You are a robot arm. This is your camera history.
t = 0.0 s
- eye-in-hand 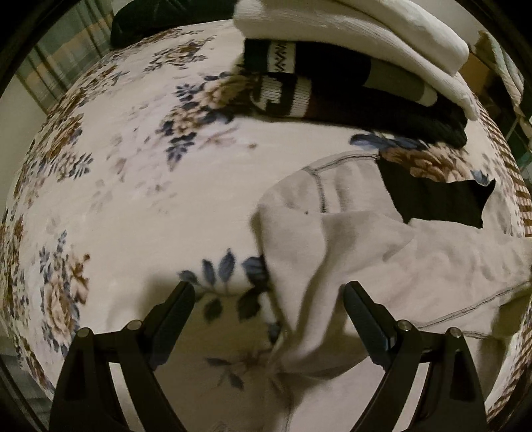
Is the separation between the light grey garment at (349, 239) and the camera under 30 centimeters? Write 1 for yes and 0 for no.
1

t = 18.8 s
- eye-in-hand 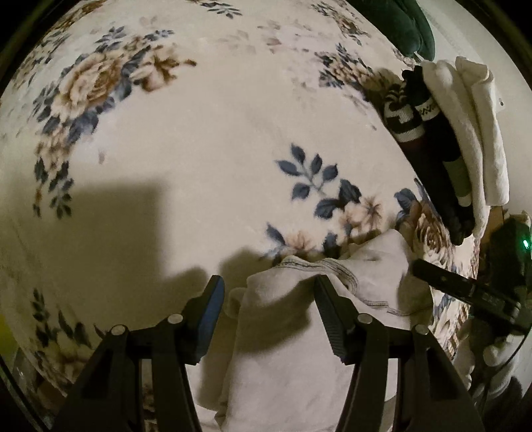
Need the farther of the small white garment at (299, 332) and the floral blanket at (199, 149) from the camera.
The floral blanket

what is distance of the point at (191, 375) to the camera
About 12.4 centimeters

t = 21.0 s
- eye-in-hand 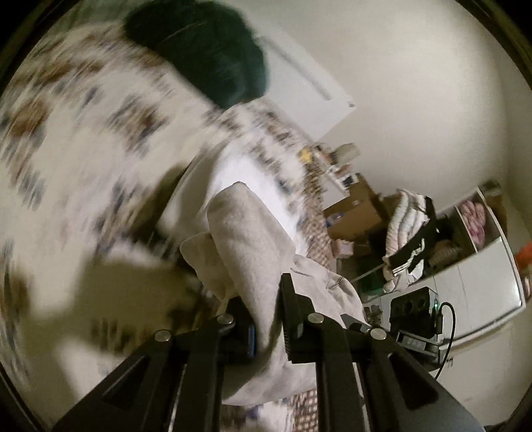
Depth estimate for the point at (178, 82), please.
About 62.9 centimeters

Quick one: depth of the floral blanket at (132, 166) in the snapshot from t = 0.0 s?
About 20.7 centimeters

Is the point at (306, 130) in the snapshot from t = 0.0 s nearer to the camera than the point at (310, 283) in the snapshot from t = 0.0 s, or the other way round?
The point at (310, 283) in the snapshot from t = 0.0 s

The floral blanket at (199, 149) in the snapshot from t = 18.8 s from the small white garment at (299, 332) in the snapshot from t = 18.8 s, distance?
About 15.1 centimeters

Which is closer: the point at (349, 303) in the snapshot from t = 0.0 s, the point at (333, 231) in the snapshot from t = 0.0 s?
The point at (349, 303) in the snapshot from t = 0.0 s

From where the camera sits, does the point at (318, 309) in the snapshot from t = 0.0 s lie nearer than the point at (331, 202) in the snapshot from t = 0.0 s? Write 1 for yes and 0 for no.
1

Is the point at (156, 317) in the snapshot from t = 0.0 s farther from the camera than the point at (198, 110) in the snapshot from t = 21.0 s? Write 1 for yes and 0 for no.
0

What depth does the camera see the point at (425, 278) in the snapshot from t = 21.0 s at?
About 195.8 centimeters

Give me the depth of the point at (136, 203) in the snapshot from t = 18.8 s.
About 12.6 centimeters

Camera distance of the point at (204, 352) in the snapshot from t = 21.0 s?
About 6.0 centimeters

